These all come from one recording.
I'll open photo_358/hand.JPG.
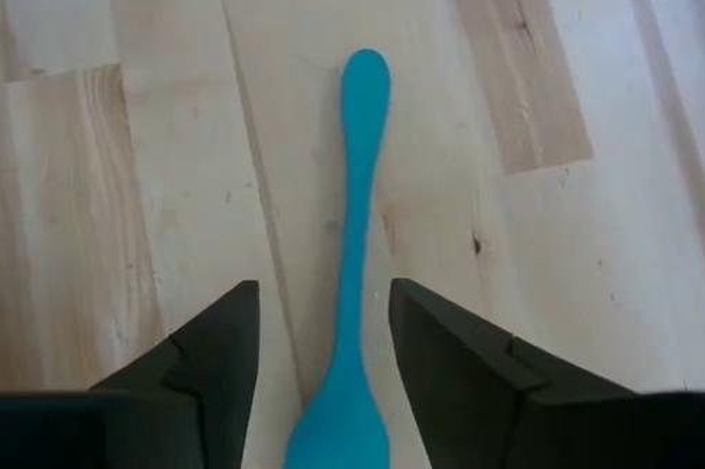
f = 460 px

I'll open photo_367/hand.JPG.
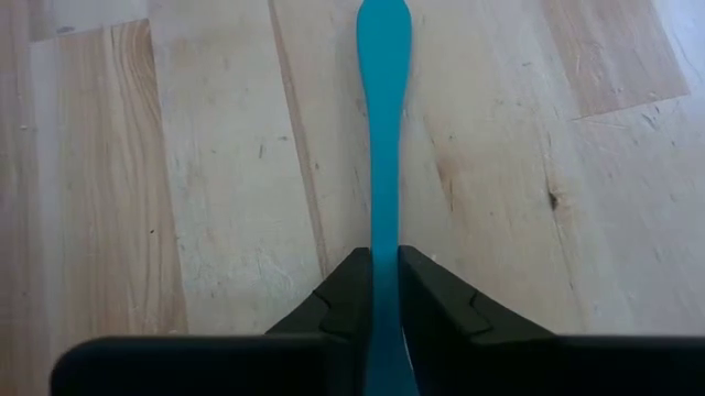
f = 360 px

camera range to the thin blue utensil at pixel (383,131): 11.4cm
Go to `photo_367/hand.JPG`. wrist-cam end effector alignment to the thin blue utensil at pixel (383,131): left by 0.1cm, up by 3.7cm
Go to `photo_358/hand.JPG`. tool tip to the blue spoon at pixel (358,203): 6.3cm
